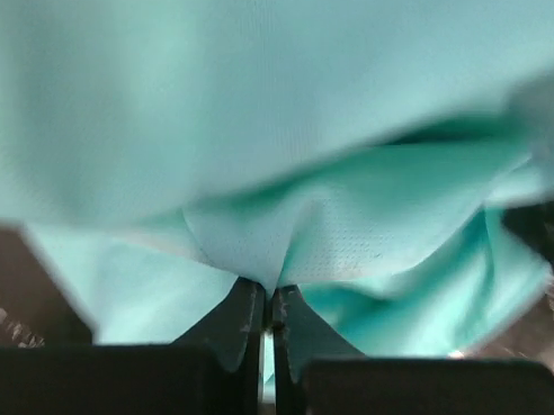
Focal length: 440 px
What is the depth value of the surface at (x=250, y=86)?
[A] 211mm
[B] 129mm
B
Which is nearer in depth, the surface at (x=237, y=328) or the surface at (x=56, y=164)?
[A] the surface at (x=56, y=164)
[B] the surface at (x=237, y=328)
B
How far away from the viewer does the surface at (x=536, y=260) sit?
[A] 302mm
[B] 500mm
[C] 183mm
C
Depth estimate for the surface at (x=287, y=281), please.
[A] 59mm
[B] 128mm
B
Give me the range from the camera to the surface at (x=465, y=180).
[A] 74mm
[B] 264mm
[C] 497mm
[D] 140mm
D
